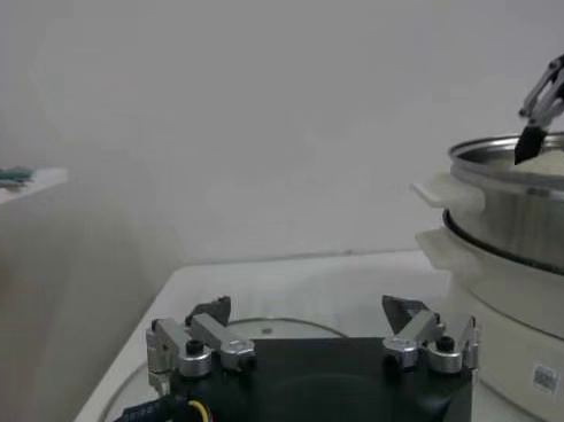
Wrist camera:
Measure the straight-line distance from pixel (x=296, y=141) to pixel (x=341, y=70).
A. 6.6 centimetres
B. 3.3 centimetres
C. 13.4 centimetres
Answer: C.
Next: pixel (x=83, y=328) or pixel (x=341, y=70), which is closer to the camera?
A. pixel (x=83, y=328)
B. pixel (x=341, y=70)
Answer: B.
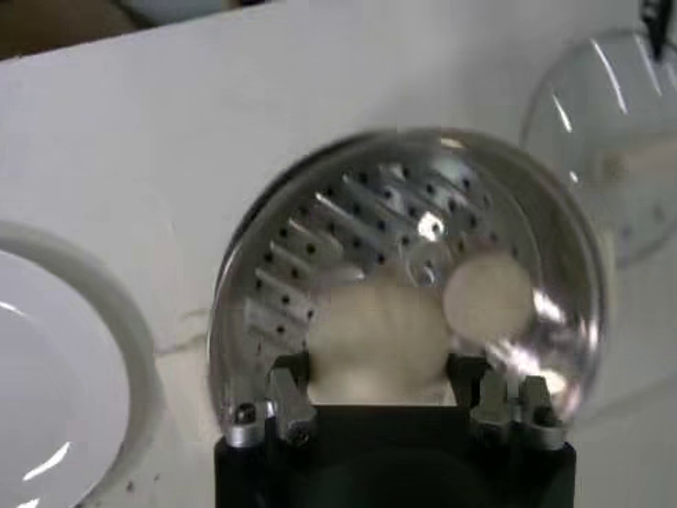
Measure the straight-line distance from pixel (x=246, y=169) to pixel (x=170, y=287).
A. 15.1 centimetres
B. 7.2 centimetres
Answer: A.
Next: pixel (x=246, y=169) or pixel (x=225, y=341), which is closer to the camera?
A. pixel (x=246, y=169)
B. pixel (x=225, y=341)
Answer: B.
